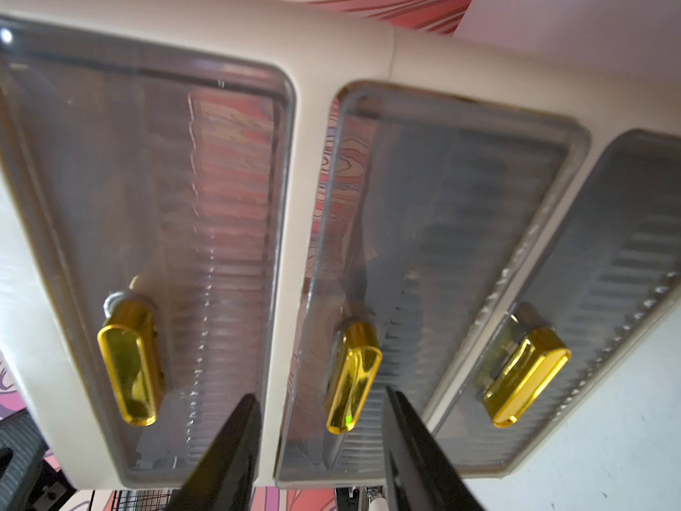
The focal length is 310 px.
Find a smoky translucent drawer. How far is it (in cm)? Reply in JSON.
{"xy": [142, 135], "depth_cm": 7.5}
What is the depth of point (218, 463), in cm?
6.6
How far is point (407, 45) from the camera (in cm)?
7.0
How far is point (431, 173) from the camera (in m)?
0.084
